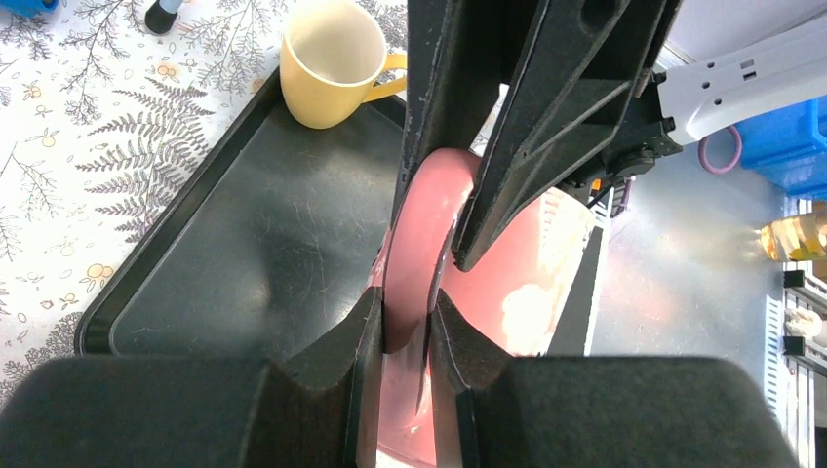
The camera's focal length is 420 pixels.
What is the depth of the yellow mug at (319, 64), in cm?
34.6
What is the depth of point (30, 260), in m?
0.307
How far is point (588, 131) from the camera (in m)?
0.147
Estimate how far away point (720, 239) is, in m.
0.640
